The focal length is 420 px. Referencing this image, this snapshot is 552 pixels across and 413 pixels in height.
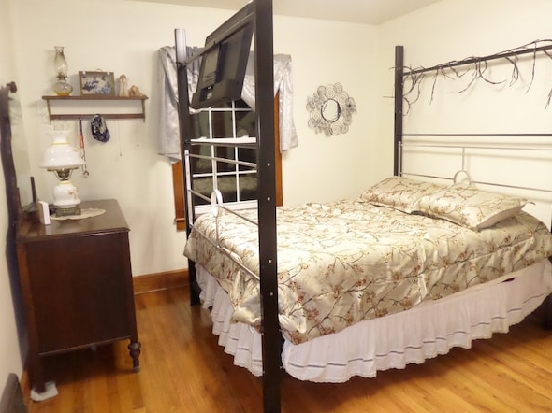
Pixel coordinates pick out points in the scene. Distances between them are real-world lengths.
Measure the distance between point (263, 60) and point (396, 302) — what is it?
4.18 ft

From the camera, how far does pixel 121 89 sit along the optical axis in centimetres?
305

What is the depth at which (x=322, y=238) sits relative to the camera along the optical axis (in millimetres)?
2247

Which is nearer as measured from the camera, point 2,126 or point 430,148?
point 2,126

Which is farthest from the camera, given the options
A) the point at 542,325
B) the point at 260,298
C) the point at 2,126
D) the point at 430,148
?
the point at 430,148

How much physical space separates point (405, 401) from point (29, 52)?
10.3ft

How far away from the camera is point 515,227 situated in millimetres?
2448

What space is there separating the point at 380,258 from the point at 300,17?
7.96ft

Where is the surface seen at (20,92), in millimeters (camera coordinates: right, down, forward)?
(-1732, -770, 2882)

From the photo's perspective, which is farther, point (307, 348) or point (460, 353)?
point (460, 353)

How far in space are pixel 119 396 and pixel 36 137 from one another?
1891 mm

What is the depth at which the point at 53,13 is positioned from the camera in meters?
2.89

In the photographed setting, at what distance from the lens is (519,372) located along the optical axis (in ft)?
7.25

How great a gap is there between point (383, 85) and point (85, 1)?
98.8 inches

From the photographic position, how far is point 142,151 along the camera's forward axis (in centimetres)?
327

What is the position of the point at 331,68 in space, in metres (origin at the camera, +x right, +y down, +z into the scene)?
(0.50, -1.24, 3.77)

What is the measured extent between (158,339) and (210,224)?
0.79 m

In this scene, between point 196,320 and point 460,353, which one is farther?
point 196,320

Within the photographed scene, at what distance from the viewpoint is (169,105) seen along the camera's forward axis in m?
3.13

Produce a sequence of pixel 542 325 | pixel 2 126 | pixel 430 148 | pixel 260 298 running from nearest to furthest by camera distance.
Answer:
1. pixel 260 298
2. pixel 2 126
3. pixel 542 325
4. pixel 430 148

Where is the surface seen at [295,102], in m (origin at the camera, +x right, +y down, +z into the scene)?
(0.17, -0.91, 3.68)

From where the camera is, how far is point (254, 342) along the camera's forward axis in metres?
1.94

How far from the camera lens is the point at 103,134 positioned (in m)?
3.09
